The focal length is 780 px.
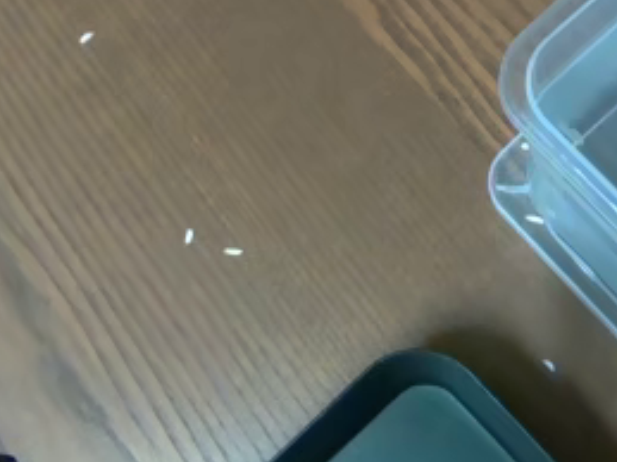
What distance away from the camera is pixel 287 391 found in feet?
1.035

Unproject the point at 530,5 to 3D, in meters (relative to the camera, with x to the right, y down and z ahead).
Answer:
(0.099, -0.101, 0.337)

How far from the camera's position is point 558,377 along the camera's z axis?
29.4 centimetres

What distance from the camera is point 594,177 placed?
0.207 metres

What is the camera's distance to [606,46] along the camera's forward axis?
0.842 feet

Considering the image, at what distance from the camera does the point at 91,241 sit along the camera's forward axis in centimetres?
35.1

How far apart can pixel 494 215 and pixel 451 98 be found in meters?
0.056

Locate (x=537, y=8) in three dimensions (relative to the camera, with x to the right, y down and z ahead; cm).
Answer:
(10.2, -10.0, 33.6)

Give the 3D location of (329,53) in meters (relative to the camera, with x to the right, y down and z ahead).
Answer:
(0.010, -0.080, 0.351)

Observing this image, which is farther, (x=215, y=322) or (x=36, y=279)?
(x=36, y=279)

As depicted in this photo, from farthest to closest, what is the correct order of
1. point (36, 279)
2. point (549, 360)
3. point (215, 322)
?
point (36, 279) > point (215, 322) > point (549, 360)

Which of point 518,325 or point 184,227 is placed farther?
point 184,227

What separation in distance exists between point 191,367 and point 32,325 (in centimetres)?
7.5

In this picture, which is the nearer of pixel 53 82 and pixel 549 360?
pixel 549 360

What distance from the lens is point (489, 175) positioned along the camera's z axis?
321 millimetres

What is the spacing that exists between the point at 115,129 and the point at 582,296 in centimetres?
21.9

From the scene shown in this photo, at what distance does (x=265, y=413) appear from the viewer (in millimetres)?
315

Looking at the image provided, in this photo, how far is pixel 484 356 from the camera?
30.2 cm

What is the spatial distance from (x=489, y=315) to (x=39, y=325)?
19.2 cm

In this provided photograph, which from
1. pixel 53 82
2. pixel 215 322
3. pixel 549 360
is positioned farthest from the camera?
pixel 53 82

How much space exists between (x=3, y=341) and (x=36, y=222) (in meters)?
0.054

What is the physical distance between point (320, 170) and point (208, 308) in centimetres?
7.5

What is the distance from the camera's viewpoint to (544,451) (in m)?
0.284
